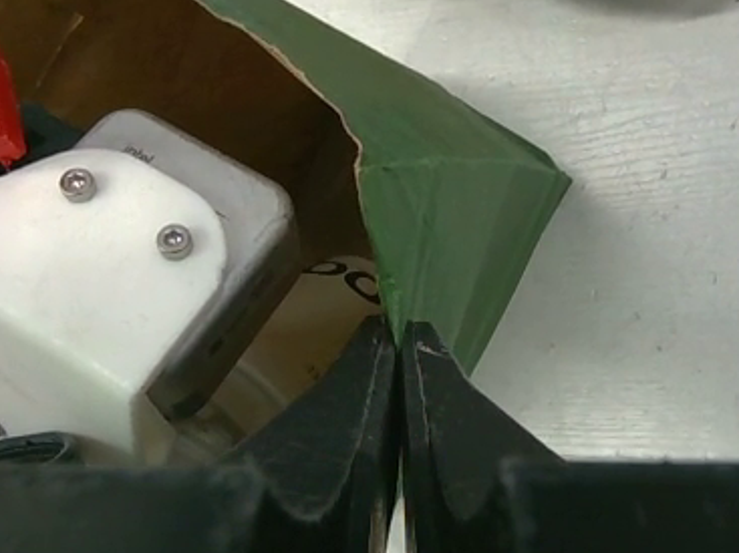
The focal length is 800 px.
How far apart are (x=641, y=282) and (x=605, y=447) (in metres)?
0.079

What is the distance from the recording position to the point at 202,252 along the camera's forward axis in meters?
0.128

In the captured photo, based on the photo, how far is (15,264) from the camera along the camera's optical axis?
12.3cm

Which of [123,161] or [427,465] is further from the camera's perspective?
[123,161]

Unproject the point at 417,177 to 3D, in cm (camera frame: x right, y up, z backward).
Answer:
(0.9, 1.9, -15.1)

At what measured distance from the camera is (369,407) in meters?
0.101

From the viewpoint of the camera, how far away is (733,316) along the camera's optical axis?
342 mm

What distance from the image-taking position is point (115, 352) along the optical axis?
0.119 m

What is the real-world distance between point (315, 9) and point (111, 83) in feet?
0.737

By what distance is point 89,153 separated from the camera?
0.131 meters

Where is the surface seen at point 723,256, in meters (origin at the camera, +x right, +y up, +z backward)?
(0.157, 0.009, -0.343)

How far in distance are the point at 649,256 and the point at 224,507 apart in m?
0.346

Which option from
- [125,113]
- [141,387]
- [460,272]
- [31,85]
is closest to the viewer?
[141,387]

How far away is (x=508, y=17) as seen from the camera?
0.375 meters

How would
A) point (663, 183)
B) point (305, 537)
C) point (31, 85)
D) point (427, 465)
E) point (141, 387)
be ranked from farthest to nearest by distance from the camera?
point (663, 183), point (31, 85), point (141, 387), point (427, 465), point (305, 537)

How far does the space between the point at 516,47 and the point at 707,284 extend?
0.142 m

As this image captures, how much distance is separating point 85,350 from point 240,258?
2.9 centimetres

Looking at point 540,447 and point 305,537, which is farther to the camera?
point 540,447

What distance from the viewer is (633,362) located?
0.360 m

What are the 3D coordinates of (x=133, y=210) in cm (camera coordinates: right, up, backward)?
(-3.8, 1.1, -12.8)

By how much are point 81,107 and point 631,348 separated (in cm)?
25.9

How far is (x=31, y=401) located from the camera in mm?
130
